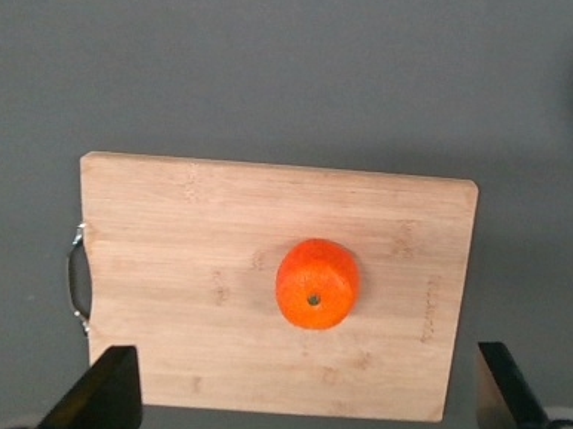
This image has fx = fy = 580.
To bring the tool in line with the cutting board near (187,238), nudge it left.
The cutting board sits 49 centimetres from the camera.
The fingertips would draw even with the orange after a forward move of 28 centimetres.
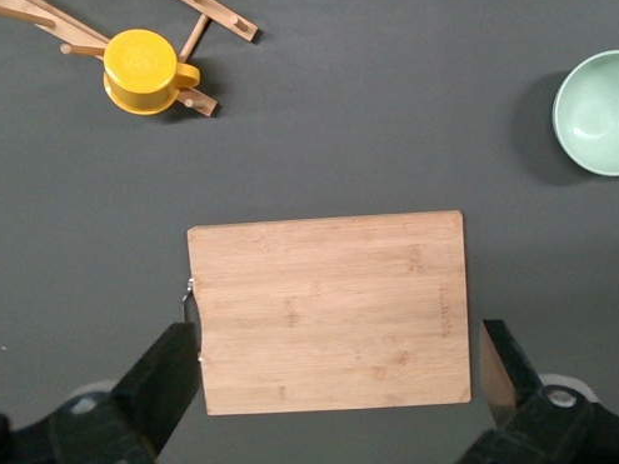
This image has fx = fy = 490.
To bring the tool in line with the cutting board near (327,313), nudge it left.
The cutting board near (327,313) sits 59 centimetres from the camera.
